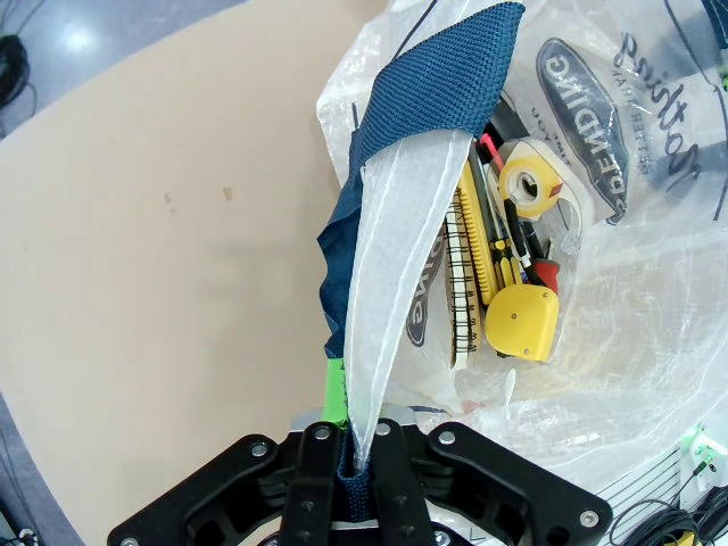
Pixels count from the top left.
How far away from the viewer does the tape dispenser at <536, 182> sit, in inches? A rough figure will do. about 11 inches
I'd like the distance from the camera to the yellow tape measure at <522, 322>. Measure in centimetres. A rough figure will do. about 30 centimetres
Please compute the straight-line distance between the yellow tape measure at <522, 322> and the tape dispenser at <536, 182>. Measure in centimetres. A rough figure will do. about 11 centimetres
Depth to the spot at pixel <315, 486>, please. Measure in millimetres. about 85 millimetres
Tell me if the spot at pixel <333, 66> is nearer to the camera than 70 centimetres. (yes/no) yes
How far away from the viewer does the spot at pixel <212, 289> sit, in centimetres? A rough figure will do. about 36 centimetres
